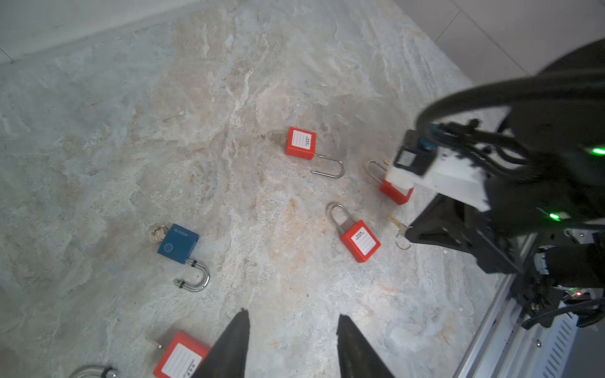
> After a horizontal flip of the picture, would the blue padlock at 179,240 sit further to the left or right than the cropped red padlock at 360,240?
right
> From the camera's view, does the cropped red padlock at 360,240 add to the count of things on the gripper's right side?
yes
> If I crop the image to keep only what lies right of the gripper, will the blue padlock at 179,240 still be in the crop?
no
